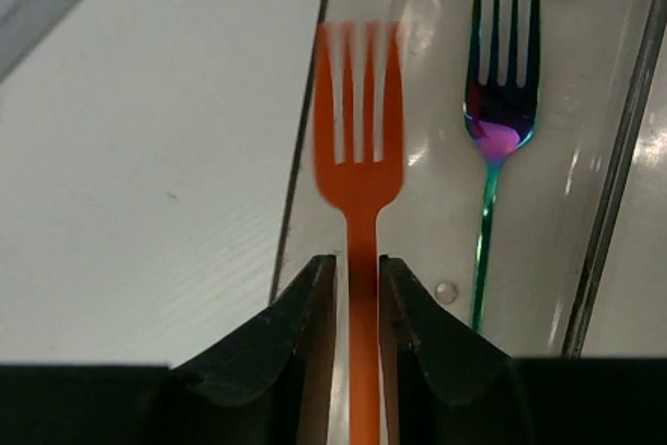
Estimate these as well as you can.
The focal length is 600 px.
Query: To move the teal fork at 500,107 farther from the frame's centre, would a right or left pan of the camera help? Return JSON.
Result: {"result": "left"}
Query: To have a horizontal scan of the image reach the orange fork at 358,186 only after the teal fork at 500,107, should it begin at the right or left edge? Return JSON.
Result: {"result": "right"}
